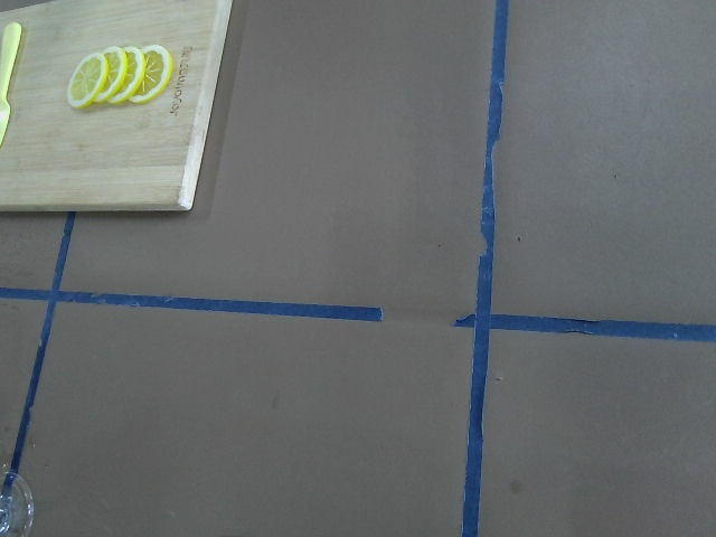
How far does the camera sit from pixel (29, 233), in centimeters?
51.9 centimeters.
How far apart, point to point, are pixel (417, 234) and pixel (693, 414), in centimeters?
20.4 centimeters.
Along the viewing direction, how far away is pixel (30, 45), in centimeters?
56.4 centimeters.
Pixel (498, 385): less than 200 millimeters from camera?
No.
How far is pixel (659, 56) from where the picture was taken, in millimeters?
353 millimeters.
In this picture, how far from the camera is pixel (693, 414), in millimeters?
300 millimeters.
